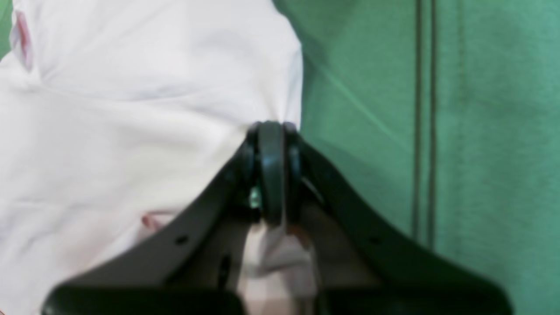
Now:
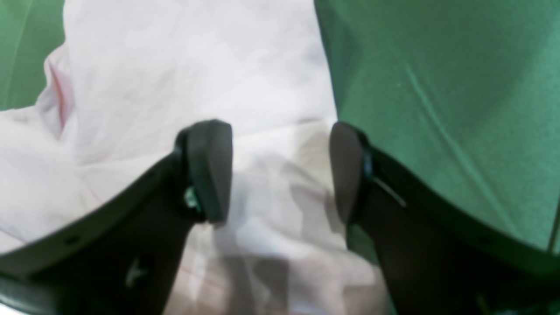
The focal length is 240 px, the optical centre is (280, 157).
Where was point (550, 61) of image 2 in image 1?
out of view
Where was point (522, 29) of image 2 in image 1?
out of view
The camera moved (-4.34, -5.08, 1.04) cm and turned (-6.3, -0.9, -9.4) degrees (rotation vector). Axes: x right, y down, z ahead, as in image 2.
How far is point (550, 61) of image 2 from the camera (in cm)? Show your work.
Same point in image 1: out of view, so can't triangulate
Estimated depth ≈ 9.4 cm
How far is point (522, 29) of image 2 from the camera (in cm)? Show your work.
Same point in image 1: out of view, so can't triangulate
Estimated depth ≈ 9.7 cm
